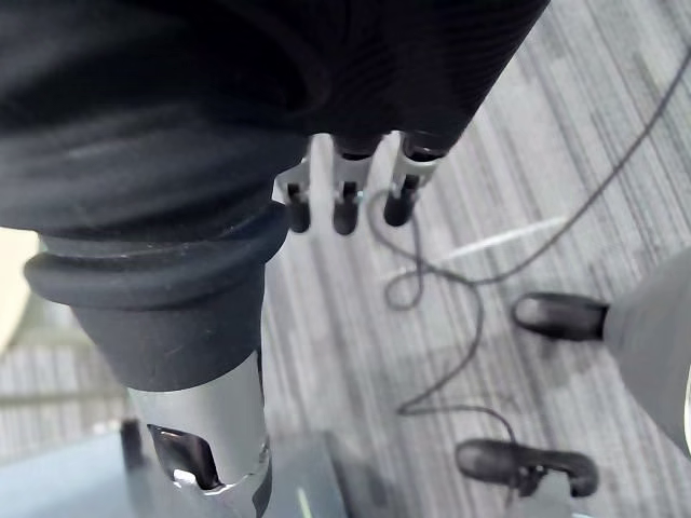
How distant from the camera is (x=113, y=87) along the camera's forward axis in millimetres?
37

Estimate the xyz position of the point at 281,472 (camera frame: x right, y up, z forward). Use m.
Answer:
(-0.090, -0.327, 0.536)

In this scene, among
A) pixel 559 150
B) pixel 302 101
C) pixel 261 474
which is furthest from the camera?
pixel 559 150

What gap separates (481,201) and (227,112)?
62.0cm

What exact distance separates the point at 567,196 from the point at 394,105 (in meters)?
0.602

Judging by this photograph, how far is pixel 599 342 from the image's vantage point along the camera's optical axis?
0.501 m

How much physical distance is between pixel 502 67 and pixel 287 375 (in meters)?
0.722

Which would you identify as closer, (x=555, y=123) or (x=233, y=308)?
(x=233, y=308)

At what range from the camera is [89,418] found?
82.1 cm

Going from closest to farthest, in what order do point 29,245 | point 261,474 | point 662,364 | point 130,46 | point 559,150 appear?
point 130,46, point 261,474, point 662,364, point 29,245, point 559,150

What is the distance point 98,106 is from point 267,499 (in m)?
0.092

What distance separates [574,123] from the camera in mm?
554

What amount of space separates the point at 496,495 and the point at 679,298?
1.563 ft

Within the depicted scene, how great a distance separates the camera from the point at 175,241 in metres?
0.051

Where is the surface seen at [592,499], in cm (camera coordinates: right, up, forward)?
(38.5, -34.0, 48.2)

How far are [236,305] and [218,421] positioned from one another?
25 millimetres

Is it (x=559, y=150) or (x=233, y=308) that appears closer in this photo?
(x=233, y=308)

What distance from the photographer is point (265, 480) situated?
0.270ft

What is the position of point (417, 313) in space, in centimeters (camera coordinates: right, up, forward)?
(15.3, -7.7, 61.4)

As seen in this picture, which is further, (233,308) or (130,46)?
(233,308)

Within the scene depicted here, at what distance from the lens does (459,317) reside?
0.584m

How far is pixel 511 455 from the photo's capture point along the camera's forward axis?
532 millimetres

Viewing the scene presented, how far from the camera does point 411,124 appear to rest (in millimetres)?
88
